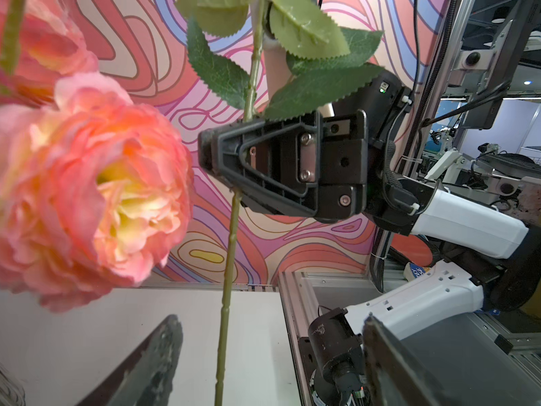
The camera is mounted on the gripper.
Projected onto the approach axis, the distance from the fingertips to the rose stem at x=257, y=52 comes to 94 mm.
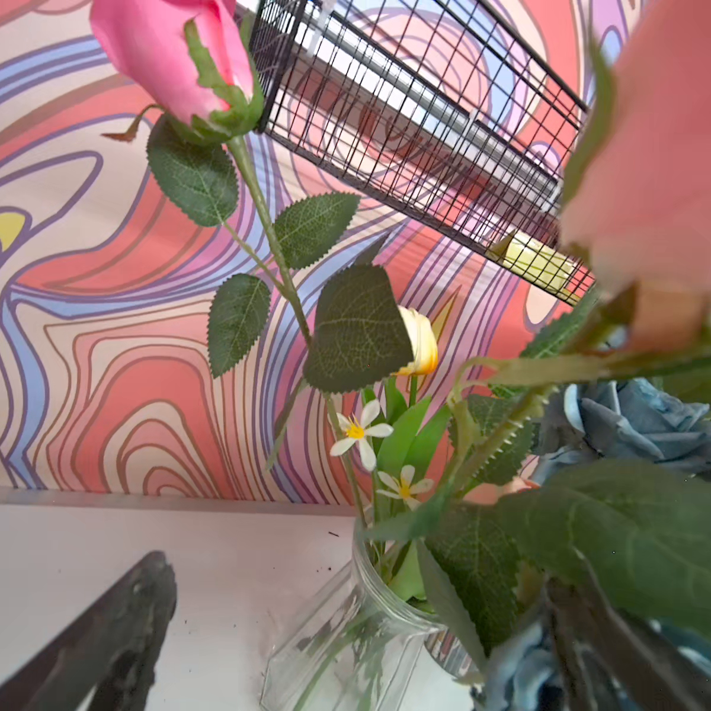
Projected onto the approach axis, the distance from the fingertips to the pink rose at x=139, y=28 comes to 107 mm.
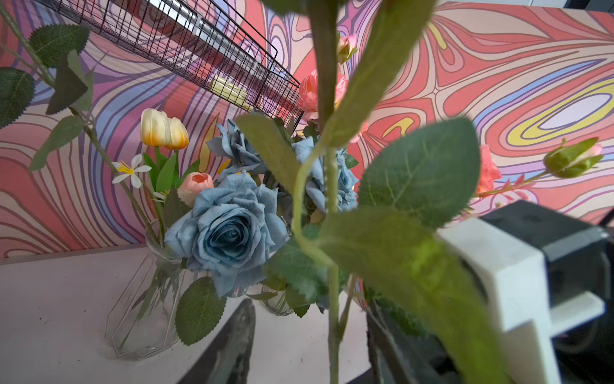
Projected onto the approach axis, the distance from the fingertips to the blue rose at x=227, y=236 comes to 71 mm.
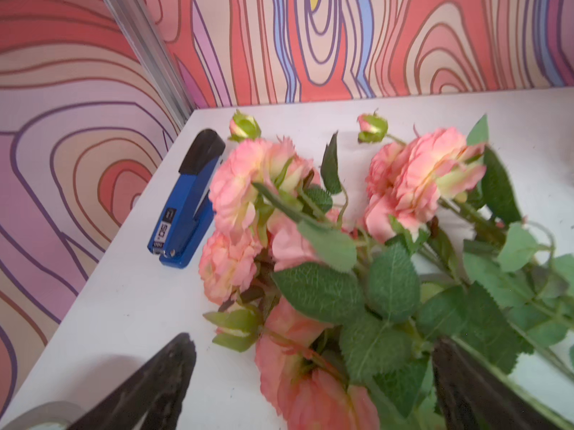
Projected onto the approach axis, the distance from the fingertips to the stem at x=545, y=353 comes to 52 mm.
